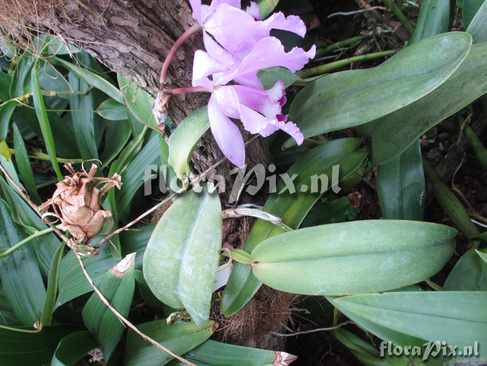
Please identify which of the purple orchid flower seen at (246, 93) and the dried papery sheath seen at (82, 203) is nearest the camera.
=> It looks like the purple orchid flower is nearer.
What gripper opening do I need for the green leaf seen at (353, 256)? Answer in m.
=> Best guess: 0.053 meters.
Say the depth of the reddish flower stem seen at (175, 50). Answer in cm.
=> The depth is 22.2 centimeters.
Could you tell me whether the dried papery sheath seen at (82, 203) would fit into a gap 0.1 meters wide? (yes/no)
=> yes
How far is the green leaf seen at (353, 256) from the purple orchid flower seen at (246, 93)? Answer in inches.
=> Roughly 5.7 inches in a straight line.
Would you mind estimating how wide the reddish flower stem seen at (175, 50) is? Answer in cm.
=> Maybe 0.5 centimeters.
